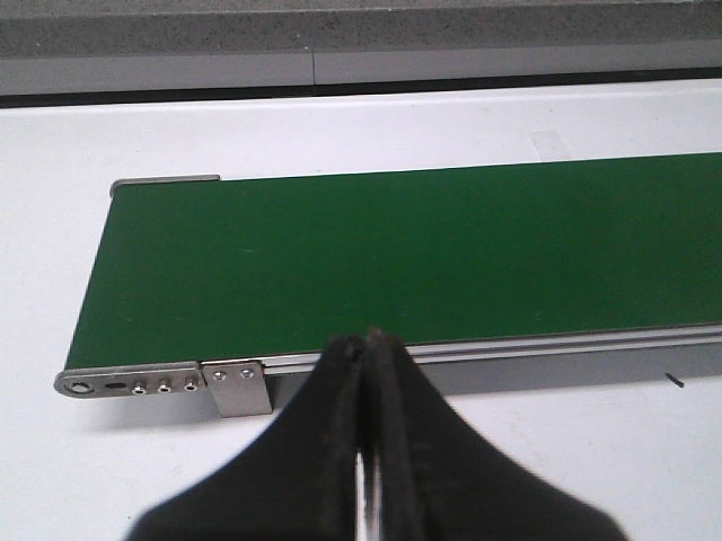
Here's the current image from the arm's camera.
how much deeper in the frame is the spot at <271, 165> than the spot at <689, 306>
Report lengths in centimetres. Around 18.1 cm
What is the distance between the camera and the spot at <149, 195> (centimetres)? Around 40.9 cm
depth of the spot at <411, 324>
Report lengths in centimetres. Around 34.2 cm
Measure the spot at <689, 306> to the spot at <271, 165>, straight line. Report lengths in centimetres. Around 36.4 cm
Where along the depth axis is the spot at <349, 237>, counting from the camera (centimetres)? Around 38.8 cm
How far is the spot at <411, 324> to the spot at <149, 195> (centimetres)? Around 21.6 cm
How far off is the spot at <41, 301> from whoever took this picture (centimetres)? Around 41.9 cm
Give the depth of the spot at <184, 399> relative to the camera. Report lengths in centimetres. Around 38.1 cm
